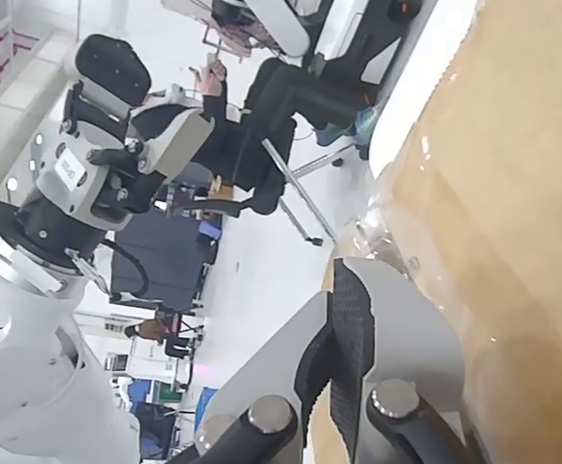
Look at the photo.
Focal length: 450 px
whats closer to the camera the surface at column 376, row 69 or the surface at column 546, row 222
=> surface at column 546, row 222
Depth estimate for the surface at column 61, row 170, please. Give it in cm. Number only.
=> 33.7
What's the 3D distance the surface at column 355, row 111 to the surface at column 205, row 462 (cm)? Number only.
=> 200.8
